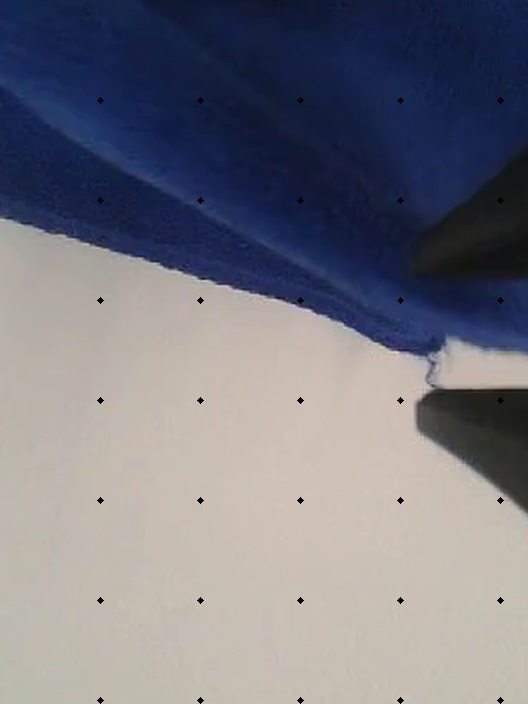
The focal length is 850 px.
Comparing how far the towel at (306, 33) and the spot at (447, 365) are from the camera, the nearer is the towel at (306, 33).
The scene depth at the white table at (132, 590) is 324 millimetres.
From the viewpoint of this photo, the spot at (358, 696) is 350 millimetres away.
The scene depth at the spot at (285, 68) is 183 millimetres.
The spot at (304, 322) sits 253 millimetres from the camera.
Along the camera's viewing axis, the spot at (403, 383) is 264 millimetres out.
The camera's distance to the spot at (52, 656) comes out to 348 millimetres.
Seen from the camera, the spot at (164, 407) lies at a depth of 274 millimetres.
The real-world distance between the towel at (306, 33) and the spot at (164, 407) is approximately 132 millimetres.
